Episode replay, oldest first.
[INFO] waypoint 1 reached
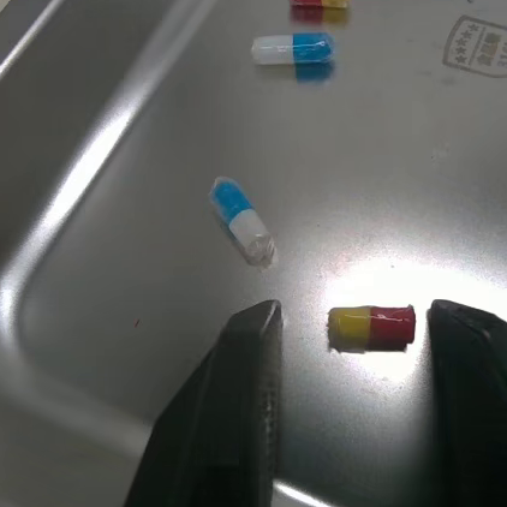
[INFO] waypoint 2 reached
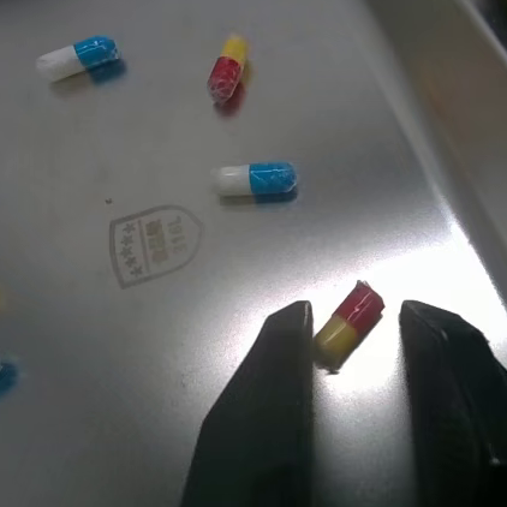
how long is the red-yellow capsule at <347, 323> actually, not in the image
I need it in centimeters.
roughly 2.0 cm
